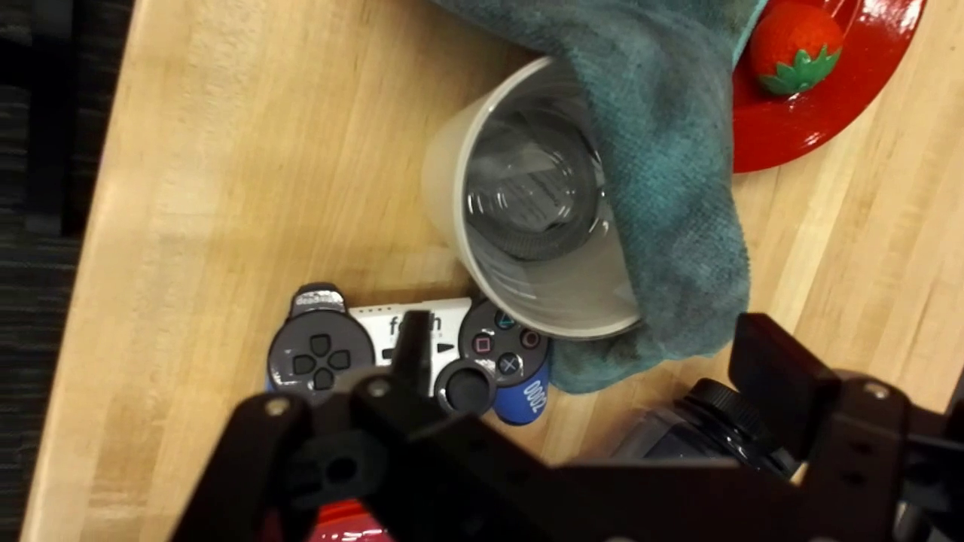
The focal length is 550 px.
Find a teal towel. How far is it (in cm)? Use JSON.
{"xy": [651, 50], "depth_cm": 17.4}
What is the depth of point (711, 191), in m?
0.169
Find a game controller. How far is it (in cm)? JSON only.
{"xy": [336, 339], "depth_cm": 25.5}
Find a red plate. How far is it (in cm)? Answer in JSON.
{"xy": [785, 125], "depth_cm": 31.9}
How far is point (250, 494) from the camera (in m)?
0.084
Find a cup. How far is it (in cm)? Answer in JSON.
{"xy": [514, 183], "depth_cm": 26.2}
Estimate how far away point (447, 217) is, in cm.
19.8
